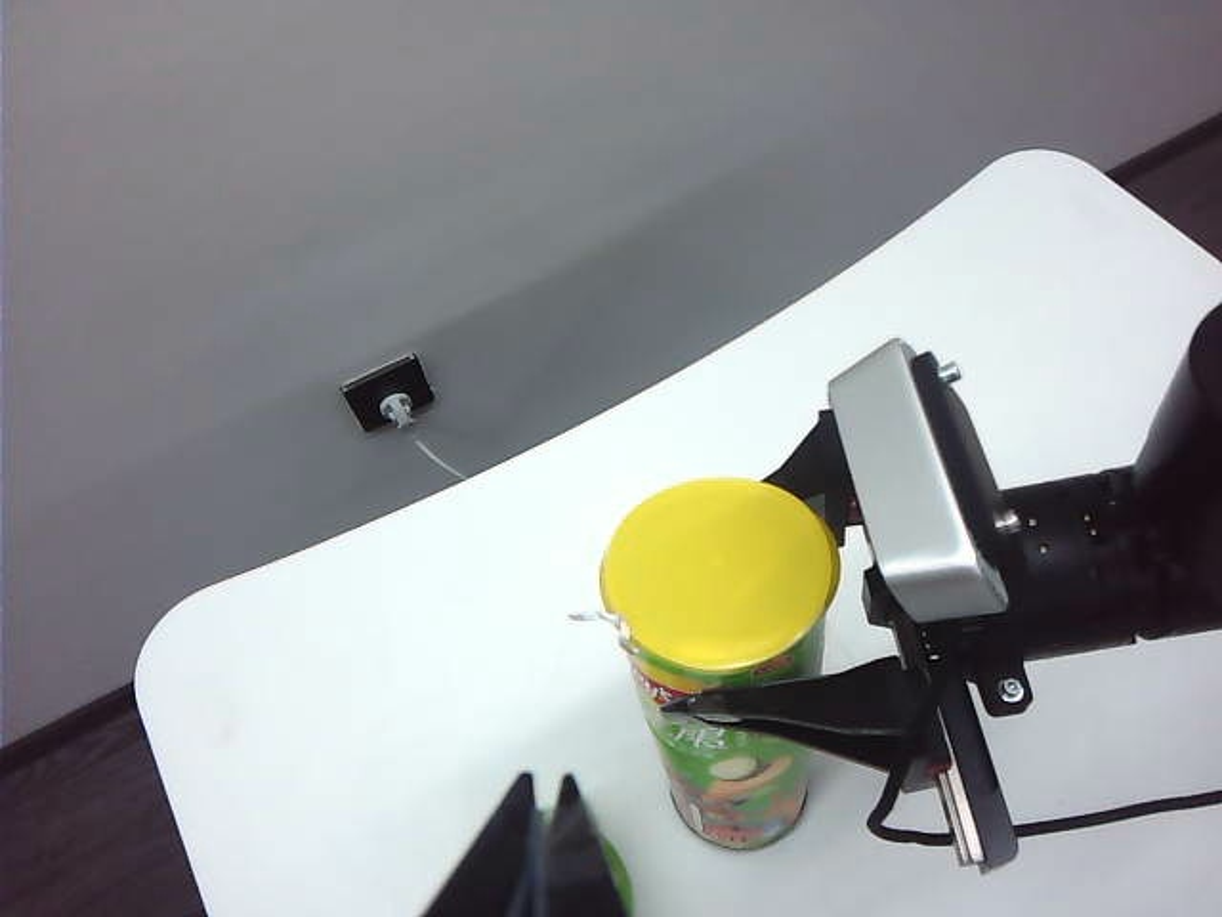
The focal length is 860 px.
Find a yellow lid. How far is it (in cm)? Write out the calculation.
Location: (722, 564)
Edges: (602, 575), (837, 575)
Size in the image = 837 - 602 = 235 px
Actual size ~ 7.4 cm
Distance from the camera = focal length * actual size / size in the image = 860 * 7.4 / 235 = 27.1 cm
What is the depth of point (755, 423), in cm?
54.9
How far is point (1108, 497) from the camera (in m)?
0.274
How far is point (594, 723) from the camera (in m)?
0.461
